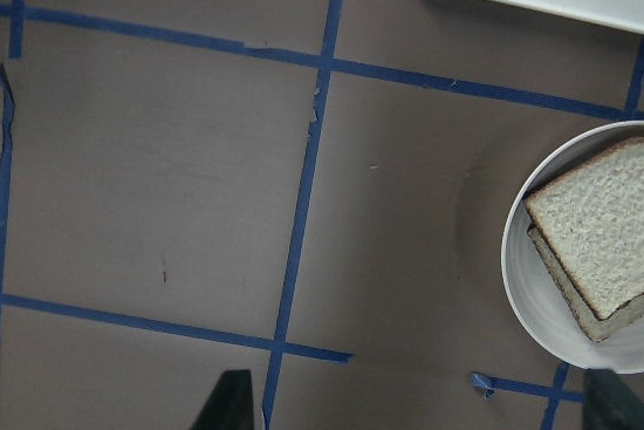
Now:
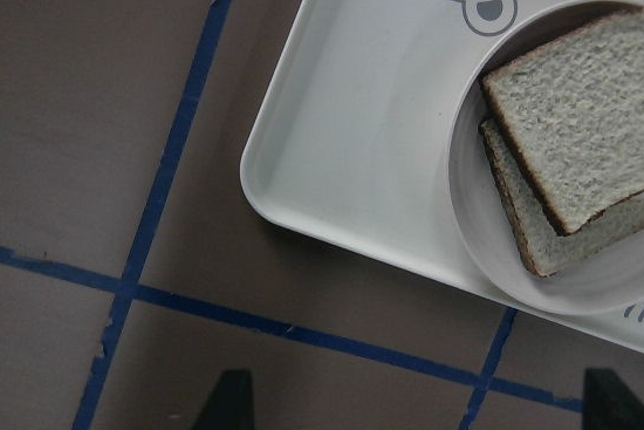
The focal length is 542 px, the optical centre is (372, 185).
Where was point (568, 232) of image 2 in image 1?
moved
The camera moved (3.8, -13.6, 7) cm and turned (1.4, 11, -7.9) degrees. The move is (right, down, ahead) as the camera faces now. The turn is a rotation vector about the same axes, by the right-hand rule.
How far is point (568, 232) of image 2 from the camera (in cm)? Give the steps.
Same point in image 1: it moved, so can't triangulate
Estimated depth ≈ 31.6 cm
